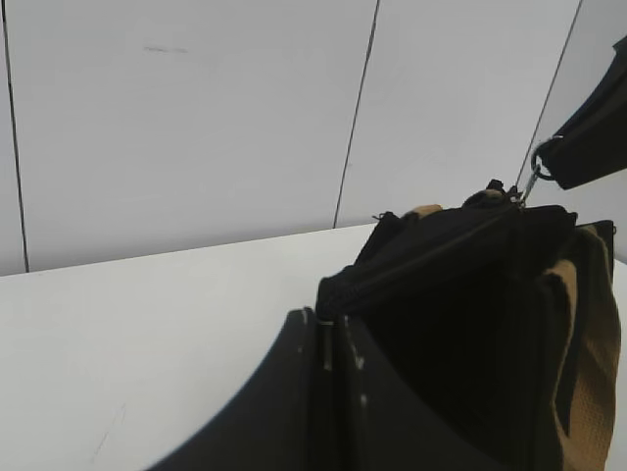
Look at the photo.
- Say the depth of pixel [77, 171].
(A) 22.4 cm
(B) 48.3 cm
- (B) 48.3 cm
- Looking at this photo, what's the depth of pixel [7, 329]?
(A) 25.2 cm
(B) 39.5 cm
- (B) 39.5 cm
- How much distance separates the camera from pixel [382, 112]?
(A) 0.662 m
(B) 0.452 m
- (A) 0.662 m
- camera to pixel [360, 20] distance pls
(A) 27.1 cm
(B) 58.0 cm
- (B) 58.0 cm
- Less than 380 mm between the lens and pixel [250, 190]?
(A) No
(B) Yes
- (A) No
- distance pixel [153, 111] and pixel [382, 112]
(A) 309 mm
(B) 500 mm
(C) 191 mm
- (A) 309 mm
